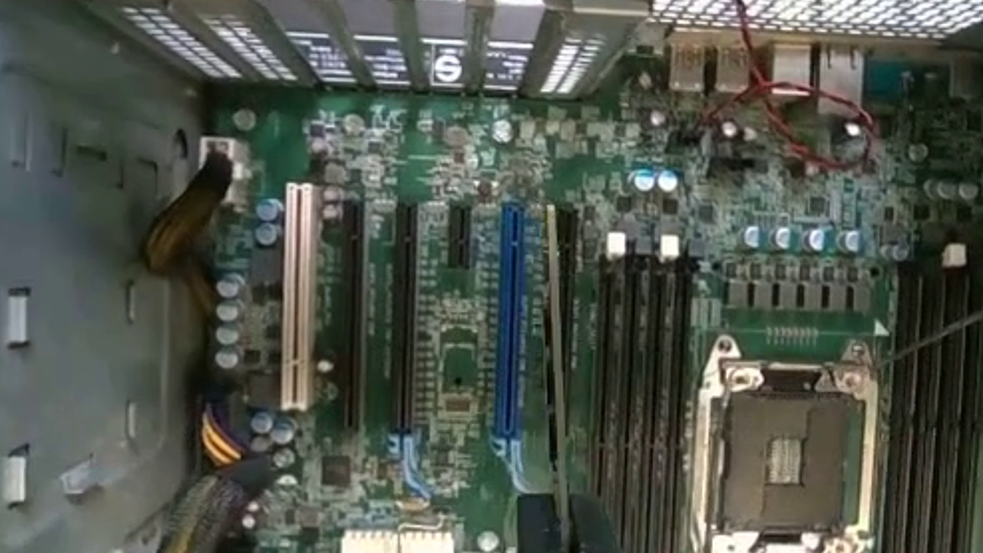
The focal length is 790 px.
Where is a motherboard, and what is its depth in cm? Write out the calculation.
Location: (393, 227)
Edge pixels: (211, 351), (897, 318)
Size in pixels = √((897 − 211)² + (351 − 318)²) = 687 px
Actual size ≈ 27.9 cm
Depth = focal length × actual size / size in pixels = 790 × 27.9 / 687 = 32.1 cm
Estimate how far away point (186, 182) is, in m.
0.297
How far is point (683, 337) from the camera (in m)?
0.316
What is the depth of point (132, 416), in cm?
25.4
